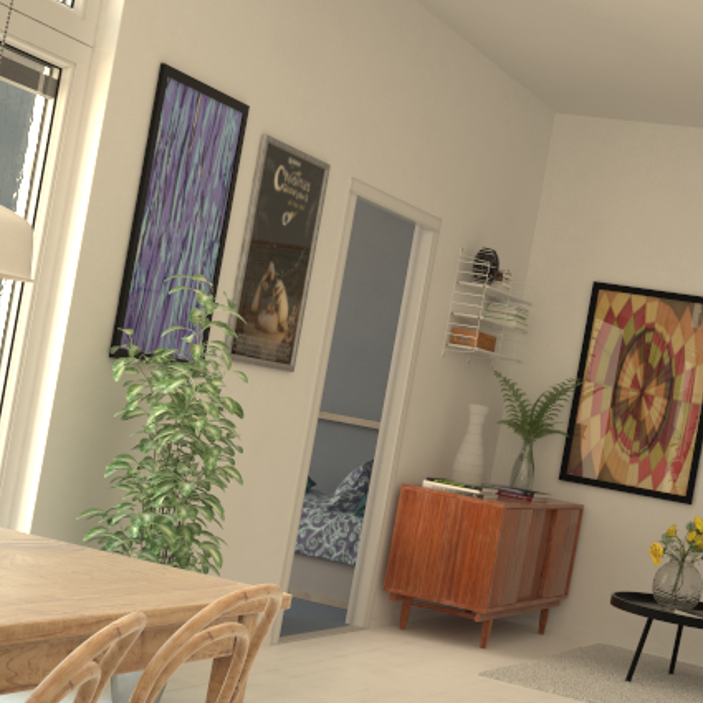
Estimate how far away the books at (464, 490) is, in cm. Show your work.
Endpoints: (421, 483), (497, 495)
True span ≈ 38.1 cm
Span in pixels = √((497 − 421)² + (495 − 483)²) = 77 px
Focal length ≈ 1470 px
Depth = focal length × true span ÷ span in pixels = 1470 × 38.1 ÷ 77 = 727.4 cm
